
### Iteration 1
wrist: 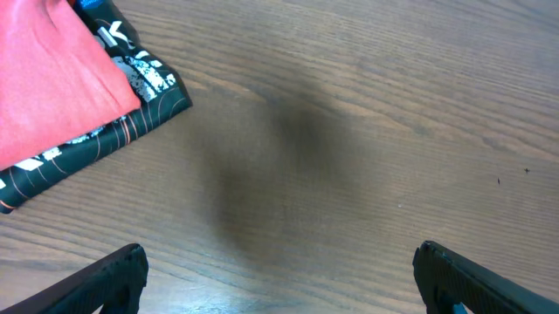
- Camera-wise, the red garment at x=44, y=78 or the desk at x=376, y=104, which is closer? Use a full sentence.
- Between the red garment at x=44, y=78 and the desk at x=376, y=104, the one more in the foreground is the red garment.
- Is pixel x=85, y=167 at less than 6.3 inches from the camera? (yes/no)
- No.
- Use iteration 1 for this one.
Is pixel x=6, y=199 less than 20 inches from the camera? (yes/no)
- Yes.
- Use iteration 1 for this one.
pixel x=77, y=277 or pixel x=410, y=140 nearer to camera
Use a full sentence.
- Pixel x=77, y=277 and pixel x=410, y=140 differ in depth, and the closer of them is pixel x=77, y=277.

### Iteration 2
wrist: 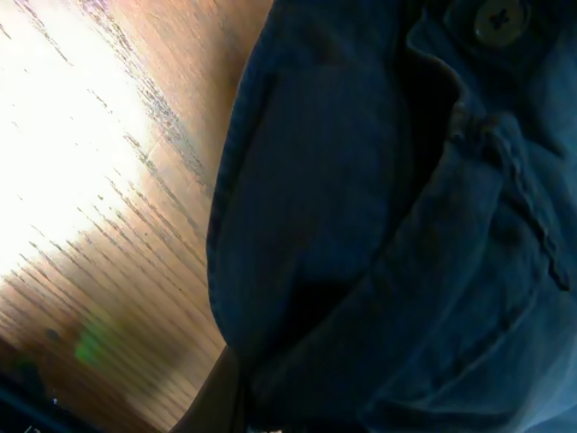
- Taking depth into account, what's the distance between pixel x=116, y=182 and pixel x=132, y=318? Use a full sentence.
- The direct distance between pixel x=116, y=182 and pixel x=132, y=318 works out to 2.7 inches.
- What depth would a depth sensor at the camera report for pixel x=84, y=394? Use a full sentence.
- The photo places pixel x=84, y=394 at a depth of 7.5 inches.
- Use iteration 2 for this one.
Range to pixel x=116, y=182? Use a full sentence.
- Seen from the camera, pixel x=116, y=182 lies at a depth of 5.8 inches.
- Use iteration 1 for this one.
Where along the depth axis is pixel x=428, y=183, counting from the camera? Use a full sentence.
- The estimated depth of pixel x=428, y=183 from the camera is 11.3 inches.
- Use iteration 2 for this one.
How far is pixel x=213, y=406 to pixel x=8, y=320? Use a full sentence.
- Measured point to point, pixel x=213, y=406 and pixel x=8, y=320 are 5.9 inches apart.
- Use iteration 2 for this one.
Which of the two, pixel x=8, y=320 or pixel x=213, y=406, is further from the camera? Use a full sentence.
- Between pixel x=213, y=406 and pixel x=8, y=320, the one that lies farther from the camera is pixel x=8, y=320.
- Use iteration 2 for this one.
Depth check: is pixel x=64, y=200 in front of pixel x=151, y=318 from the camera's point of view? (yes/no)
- Yes.
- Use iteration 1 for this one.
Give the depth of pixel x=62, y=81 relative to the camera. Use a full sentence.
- Measured from the camera, pixel x=62, y=81 is 8.2 inches away.
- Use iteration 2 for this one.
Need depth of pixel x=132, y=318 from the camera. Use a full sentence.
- The camera depth at pixel x=132, y=318 is 7.0 inches.
